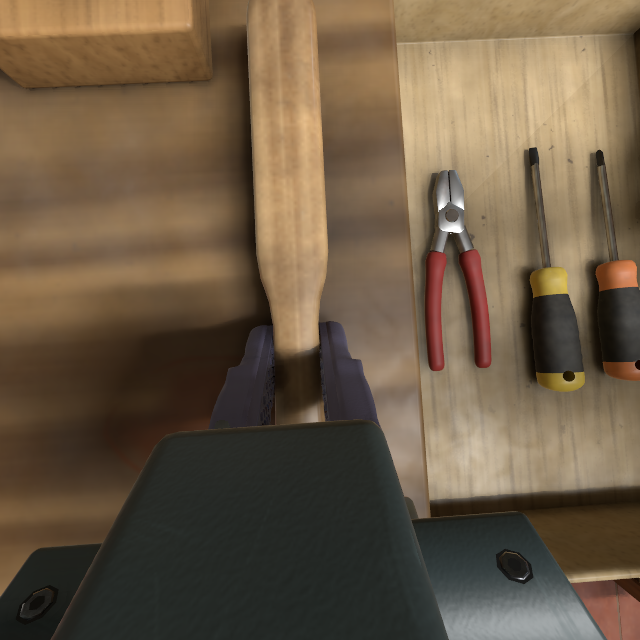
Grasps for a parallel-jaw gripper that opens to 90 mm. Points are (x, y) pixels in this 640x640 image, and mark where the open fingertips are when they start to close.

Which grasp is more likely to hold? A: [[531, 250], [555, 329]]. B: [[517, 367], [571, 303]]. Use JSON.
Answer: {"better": "B", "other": "too_narrow"}

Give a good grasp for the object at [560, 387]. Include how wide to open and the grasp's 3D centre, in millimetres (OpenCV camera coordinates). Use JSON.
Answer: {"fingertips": [[503, 277], [582, 301]], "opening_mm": 72, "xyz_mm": [196, -26, 313]}

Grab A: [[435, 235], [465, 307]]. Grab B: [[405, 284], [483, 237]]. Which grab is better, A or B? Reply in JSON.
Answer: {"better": "B", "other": "too_narrow"}

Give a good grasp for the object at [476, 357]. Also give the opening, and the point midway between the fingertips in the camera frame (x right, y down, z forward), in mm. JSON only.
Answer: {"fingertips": [[411, 272], [489, 269]], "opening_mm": 69, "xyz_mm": [115, -43, 315]}

